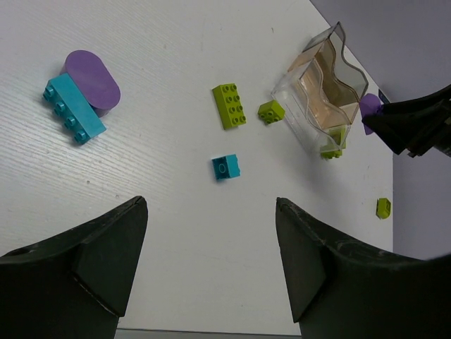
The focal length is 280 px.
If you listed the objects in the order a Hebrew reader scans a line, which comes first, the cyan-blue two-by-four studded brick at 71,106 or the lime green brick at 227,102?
the lime green brick
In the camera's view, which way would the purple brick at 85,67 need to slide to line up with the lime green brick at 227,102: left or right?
right
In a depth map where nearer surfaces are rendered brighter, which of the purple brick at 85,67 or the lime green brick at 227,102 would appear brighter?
the purple brick
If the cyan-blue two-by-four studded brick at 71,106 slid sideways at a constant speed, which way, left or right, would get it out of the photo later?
right
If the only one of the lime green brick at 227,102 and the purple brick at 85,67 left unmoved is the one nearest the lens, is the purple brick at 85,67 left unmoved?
yes
